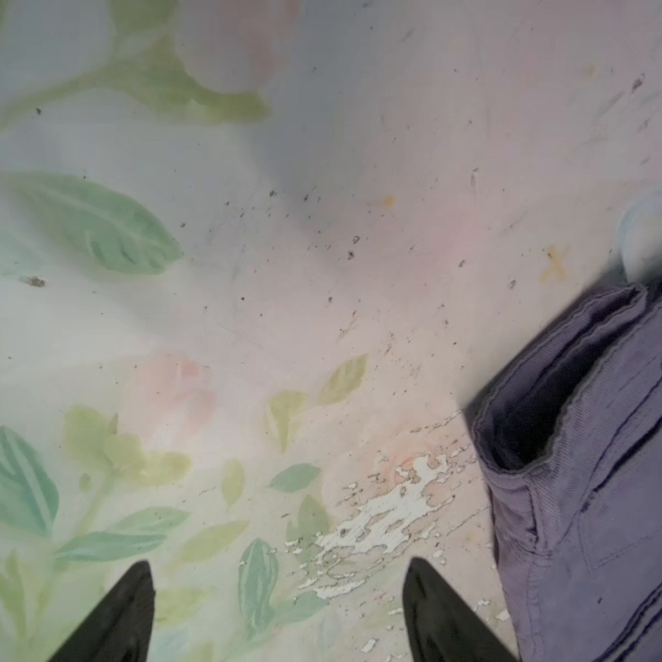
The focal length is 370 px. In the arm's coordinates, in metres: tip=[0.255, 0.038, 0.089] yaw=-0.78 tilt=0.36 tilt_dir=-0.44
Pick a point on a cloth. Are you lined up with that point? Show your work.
Cloth: pixel (605, 437)
Spot straight below the gripper: (213, 415)
Error right in the picture ≈ 0.243 m
Error up in the picture ≈ -0.044 m
Picture right, in the arm's axes = (cos(yaw), sin(yaw)) = (cos(-0.78), sin(-0.78)) = (0.711, -0.703)
Picture up, in the arm's axes = (-sin(yaw), cos(yaw)) = (0.703, 0.711)
Move = error right · picture right + error up · picture up = 0.243 · (0.711, -0.703) + (-0.044) · (0.703, 0.711) = (0.142, -0.202) m
Goal = tip + move = (0.255, 0.038) + (0.142, -0.202) = (0.397, -0.164) m
Distance to move = √(0.142² + (-0.202)²) = 0.247 m
Lined up (within 0.02 m)? 0.247 ≥ 0.02, so no
